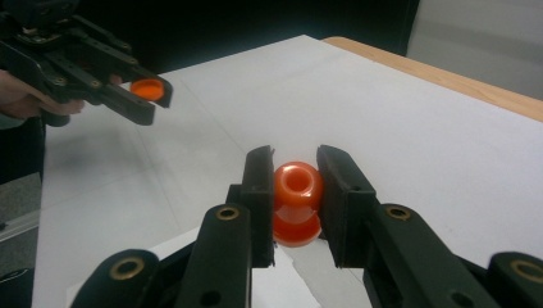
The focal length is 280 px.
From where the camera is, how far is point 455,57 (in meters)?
1.442

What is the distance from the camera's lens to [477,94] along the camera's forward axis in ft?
1.319

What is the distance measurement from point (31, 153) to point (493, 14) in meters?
2.098

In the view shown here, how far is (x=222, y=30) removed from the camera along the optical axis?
66.9cm

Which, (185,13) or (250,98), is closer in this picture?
(250,98)

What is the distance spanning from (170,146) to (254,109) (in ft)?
0.390

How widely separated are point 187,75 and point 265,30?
0.382m

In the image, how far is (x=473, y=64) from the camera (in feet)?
4.550

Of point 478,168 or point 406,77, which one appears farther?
point 406,77

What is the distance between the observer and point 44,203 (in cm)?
26.8

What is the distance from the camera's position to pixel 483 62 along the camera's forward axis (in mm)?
1348

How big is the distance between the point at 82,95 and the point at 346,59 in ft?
1.326

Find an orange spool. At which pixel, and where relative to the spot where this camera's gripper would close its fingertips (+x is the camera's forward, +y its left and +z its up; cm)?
(297, 200), offset (-2.1, 0.0, -0.9)

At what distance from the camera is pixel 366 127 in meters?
0.328

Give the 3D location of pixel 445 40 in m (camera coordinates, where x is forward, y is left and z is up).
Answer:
(1.448, -0.913, 0.592)

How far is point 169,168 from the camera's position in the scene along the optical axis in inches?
11.64

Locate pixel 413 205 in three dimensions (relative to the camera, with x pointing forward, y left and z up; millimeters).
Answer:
(236, -121, -45)

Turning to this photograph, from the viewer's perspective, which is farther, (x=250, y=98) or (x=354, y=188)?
(x=250, y=98)
